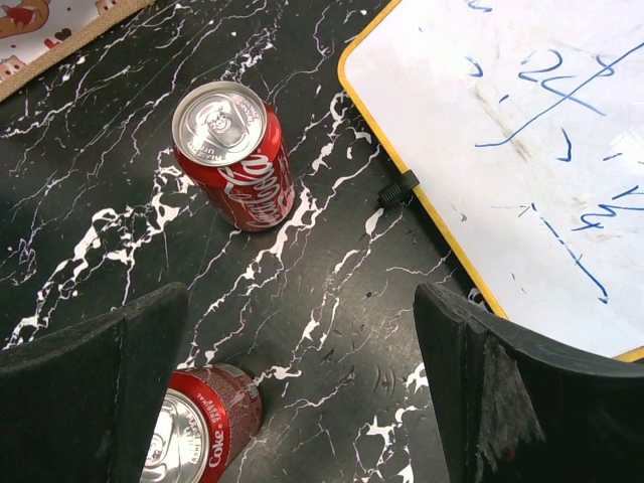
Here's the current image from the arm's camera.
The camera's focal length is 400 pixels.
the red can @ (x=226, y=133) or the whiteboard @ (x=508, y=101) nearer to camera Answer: red can
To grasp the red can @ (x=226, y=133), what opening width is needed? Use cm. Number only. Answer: 6.1
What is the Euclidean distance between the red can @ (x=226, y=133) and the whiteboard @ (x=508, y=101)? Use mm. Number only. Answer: 188
